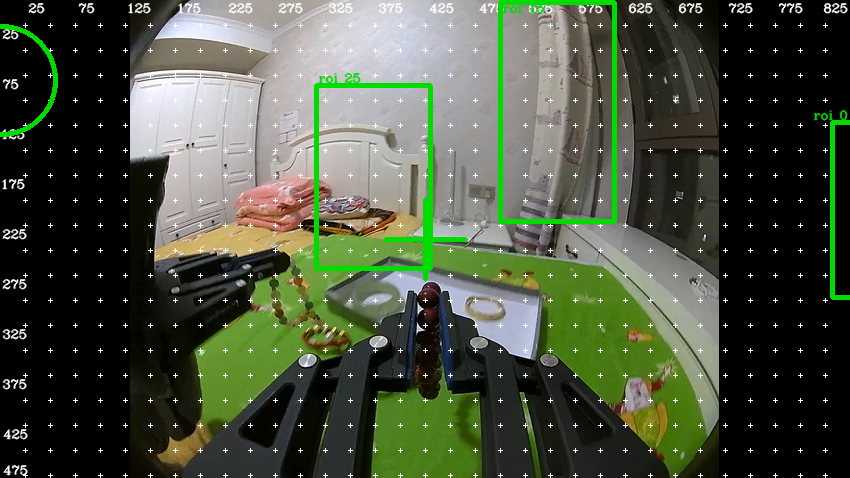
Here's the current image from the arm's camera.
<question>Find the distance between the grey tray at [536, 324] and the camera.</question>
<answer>266 mm</answer>
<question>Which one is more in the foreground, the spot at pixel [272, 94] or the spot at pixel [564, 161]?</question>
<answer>the spot at pixel [564, 161]</answer>
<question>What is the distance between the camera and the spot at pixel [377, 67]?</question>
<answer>1344 mm</answer>
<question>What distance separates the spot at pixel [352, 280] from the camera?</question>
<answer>365 mm</answer>
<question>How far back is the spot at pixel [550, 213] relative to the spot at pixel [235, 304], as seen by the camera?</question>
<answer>795 mm</answer>
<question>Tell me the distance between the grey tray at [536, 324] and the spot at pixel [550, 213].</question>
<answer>782 mm</answer>
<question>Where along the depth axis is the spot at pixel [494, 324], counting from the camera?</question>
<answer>300 mm</answer>
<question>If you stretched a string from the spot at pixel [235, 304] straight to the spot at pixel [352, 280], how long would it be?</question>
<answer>269 mm</answer>
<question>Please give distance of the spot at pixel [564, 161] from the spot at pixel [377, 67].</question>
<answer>1501 mm</answer>
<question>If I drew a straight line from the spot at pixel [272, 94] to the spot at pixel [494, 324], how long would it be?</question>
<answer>2752 mm</answer>
